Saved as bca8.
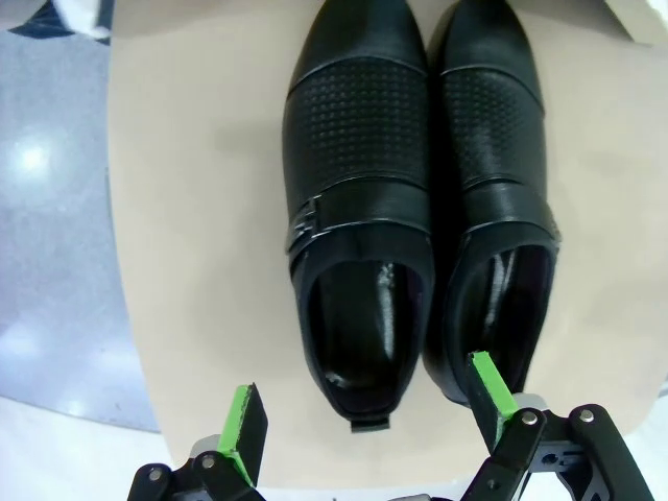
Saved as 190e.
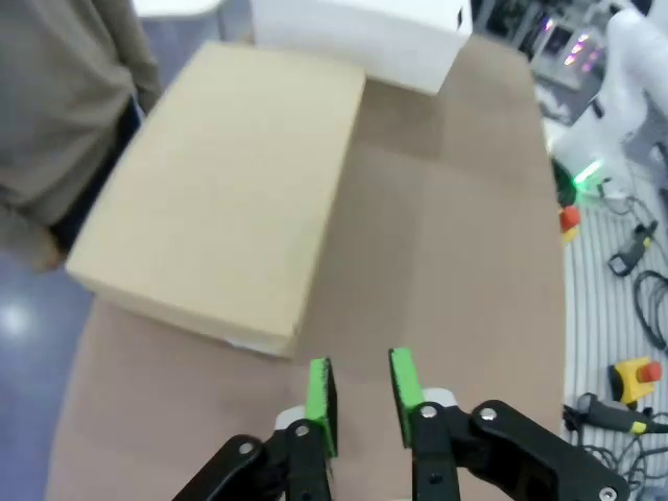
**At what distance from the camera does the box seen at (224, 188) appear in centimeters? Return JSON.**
{"result_cm": 33.3}

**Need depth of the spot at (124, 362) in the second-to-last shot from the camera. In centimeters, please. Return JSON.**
{"result_cm": 134.9}

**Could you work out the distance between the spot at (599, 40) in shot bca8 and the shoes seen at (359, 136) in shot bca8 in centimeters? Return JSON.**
{"result_cm": 24.5}

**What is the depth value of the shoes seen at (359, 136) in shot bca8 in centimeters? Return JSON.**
{"result_cm": 18.7}

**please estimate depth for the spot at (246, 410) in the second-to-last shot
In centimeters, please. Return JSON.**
{"result_cm": 12.3}

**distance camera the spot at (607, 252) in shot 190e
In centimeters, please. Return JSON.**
{"result_cm": 66.9}

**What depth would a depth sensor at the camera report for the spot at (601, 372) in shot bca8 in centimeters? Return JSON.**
{"result_cm": 32.8}

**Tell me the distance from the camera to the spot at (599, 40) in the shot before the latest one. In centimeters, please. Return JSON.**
{"result_cm": 22.5}

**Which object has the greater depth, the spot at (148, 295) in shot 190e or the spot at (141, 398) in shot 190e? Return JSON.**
{"result": "spot at (141, 398) in shot 190e"}

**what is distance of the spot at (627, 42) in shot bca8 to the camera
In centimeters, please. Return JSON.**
{"result_cm": 22.4}

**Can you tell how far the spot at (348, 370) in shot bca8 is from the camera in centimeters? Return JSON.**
{"result_cm": 21.6}

